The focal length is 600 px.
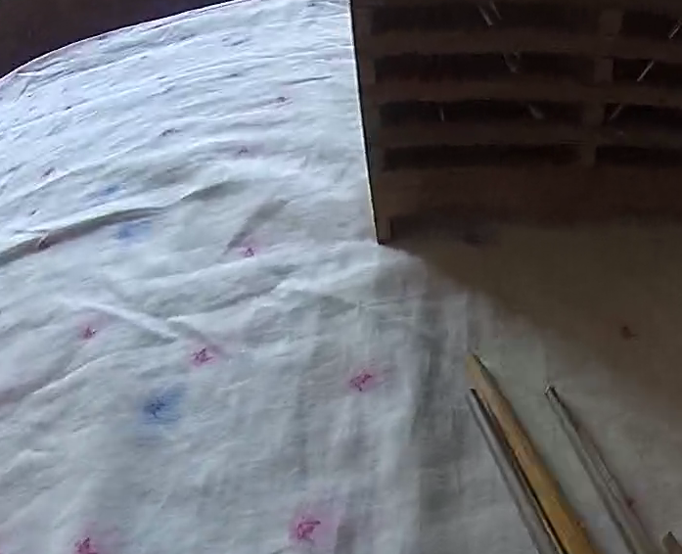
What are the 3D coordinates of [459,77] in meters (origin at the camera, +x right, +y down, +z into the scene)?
(0.029, -0.055, 0.157)

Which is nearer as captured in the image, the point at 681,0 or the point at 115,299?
the point at 681,0

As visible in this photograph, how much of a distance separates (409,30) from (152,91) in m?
0.242

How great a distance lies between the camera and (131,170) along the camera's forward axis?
26.7 centimetres

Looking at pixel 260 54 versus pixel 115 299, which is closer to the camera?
pixel 115 299

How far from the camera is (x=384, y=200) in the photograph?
185 millimetres

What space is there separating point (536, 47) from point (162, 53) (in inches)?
12.86

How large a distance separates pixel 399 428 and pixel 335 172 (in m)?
0.122

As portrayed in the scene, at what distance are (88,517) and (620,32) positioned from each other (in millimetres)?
186

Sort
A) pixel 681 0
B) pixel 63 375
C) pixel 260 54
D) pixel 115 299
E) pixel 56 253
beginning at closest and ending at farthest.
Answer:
pixel 681 0 → pixel 63 375 → pixel 115 299 → pixel 56 253 → pixel 260 54

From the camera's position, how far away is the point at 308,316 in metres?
0.176

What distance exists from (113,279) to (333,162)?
9.5 centimetres

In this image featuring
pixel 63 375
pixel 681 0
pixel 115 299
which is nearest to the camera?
pixel 681 0

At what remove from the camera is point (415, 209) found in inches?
7.37

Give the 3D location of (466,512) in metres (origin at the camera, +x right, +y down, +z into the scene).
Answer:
(0.026, 0.051, 0.122)

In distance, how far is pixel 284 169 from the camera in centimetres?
24.2

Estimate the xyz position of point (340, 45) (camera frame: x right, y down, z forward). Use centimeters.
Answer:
(-0.8, -14.2, 35.2)

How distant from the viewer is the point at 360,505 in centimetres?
12.7

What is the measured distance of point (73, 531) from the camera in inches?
5.26

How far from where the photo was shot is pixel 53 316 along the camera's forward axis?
0.651ft

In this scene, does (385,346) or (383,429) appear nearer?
(383,429)

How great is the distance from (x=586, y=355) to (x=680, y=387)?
0.089 feet

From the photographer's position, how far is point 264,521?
0.128 meters
